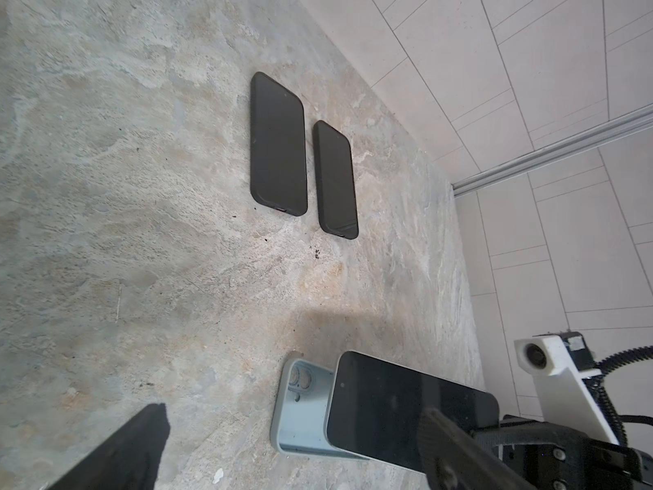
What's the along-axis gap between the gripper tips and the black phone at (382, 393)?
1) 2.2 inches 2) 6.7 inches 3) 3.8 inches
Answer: 3) 3.8 inches
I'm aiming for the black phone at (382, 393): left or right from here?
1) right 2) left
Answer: 1) right
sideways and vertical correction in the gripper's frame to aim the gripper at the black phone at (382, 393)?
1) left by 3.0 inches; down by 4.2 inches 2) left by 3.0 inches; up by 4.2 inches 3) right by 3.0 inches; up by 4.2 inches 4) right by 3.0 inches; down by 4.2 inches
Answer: 4) right by 3.0 inches; down by 4.2 inches
